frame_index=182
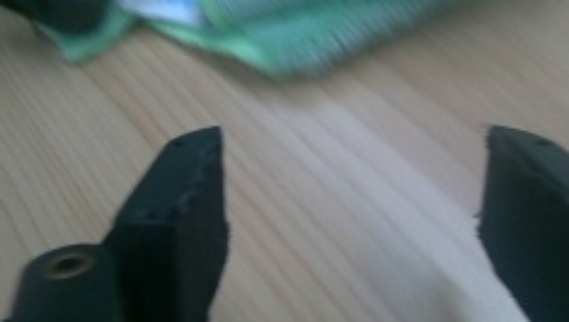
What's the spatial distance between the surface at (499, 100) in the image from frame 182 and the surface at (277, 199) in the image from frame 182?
~0.076 metres

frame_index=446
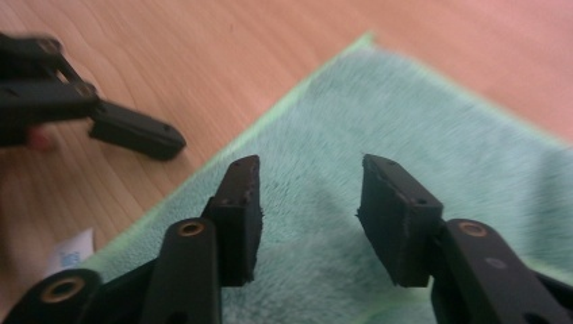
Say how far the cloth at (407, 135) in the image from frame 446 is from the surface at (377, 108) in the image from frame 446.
~0.022 metres

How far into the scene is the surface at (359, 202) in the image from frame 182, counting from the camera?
~0.155 metres

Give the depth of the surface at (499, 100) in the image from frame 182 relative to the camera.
~0.161 metres

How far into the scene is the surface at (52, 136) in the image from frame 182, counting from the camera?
~0.185 metres

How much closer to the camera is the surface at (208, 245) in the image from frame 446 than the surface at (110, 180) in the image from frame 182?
0.110 metres

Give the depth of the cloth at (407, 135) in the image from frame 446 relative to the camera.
~0.155 metres

